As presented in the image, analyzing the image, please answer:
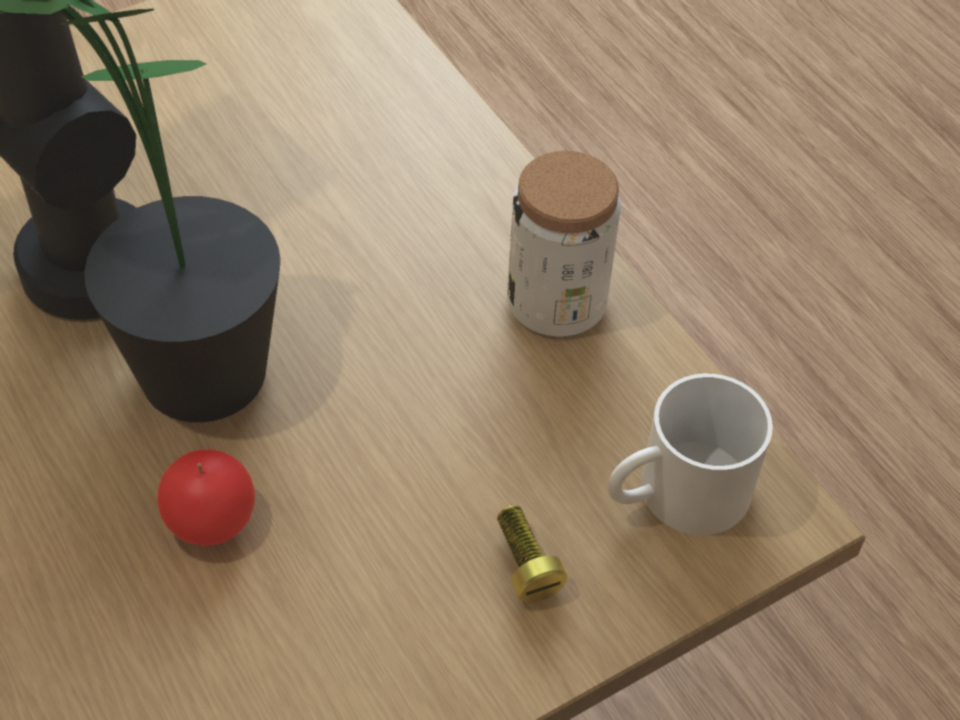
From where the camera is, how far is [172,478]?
104.9 centimetres

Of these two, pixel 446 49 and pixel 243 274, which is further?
pixel 446 49

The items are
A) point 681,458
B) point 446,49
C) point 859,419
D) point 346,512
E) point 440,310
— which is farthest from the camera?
point 446,49

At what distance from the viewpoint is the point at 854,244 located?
7.623 feet

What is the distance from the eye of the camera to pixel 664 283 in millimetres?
2265

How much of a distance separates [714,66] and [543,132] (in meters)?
0.339

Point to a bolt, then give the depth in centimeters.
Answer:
(530,560), 105.0 centimeters

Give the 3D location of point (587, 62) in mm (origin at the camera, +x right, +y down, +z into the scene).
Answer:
(182, -504, 2564)

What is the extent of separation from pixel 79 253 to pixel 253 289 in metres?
0.188

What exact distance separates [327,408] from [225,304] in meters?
0.140

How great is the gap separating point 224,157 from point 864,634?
1061mm

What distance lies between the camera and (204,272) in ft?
3.532

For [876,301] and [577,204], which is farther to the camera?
[876,301]

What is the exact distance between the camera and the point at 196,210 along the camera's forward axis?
3.652 ft

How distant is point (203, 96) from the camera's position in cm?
136.9

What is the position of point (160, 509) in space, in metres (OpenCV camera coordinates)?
(-0.223, 0.104, 1.055)

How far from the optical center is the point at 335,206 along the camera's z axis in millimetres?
1290

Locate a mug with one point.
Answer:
[706,436]

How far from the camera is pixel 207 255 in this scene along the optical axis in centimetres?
108.6
